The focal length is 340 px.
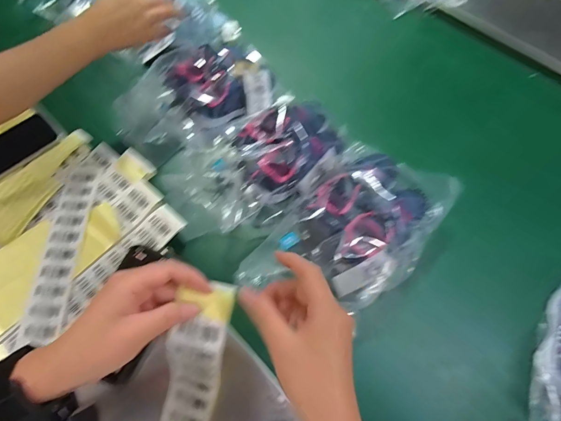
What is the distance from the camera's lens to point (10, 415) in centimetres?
24.0

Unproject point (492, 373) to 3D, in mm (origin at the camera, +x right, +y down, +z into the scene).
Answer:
(279, 216, 490)

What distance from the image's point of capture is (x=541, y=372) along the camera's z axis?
460 mm

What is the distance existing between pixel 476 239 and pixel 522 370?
0.593 feet

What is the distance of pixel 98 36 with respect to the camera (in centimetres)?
44.8

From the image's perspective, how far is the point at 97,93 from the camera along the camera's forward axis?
67.3 centimetres

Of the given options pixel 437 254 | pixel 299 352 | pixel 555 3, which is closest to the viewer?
pixel 299 352

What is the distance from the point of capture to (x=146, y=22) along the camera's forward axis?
1.577ft

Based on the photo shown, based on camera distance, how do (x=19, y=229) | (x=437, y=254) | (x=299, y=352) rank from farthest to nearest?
1. (x=437, y=254)
2. (x=19, y=229)
3. (x=299, y=352)

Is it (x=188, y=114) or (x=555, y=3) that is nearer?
(x=188, y=114)

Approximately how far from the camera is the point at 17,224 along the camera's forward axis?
46.0cm

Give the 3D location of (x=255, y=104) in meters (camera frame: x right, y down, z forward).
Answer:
(-0.045, -0.184, 0.593)

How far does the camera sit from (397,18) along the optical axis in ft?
2.54

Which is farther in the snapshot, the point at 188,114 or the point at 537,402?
the point at 188,114

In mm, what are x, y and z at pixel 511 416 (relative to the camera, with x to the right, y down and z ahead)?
(283, 256, 460)

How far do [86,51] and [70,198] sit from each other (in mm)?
211

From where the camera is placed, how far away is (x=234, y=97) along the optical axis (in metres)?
0.58

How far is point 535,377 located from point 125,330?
19.11 inches

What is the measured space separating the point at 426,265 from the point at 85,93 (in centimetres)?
70.8

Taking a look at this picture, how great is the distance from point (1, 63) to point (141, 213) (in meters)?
0.25

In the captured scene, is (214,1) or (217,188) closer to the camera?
(217,188)

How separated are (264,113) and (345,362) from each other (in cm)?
37.7

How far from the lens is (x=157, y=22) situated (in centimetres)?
49.5
